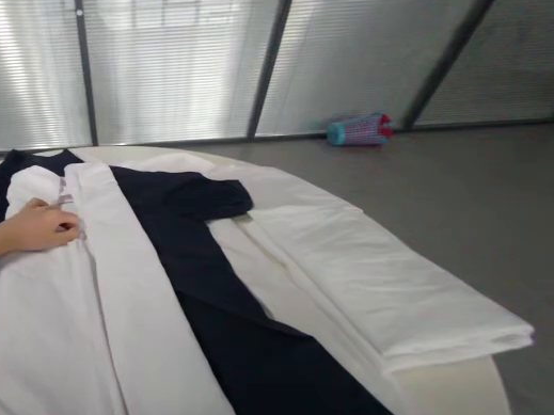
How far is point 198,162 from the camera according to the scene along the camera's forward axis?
2.114 feet

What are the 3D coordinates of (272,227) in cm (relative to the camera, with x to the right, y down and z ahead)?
(-0.5, 3.4, 47.7)

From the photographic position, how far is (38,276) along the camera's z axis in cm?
32.2

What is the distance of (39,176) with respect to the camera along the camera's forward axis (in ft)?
1.499

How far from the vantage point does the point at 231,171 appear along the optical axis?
0.648 metres

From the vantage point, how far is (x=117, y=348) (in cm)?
29.1

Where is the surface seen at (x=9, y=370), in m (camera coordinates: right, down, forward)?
(-0.208, 0.189, 0.237)

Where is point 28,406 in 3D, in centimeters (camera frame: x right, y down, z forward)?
(-17.6, 20.8, 22.4)

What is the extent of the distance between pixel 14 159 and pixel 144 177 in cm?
27.3

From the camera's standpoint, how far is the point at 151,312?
13.17 inches

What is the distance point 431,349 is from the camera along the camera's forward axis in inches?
15.81

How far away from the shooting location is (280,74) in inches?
92.43

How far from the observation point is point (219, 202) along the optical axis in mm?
541
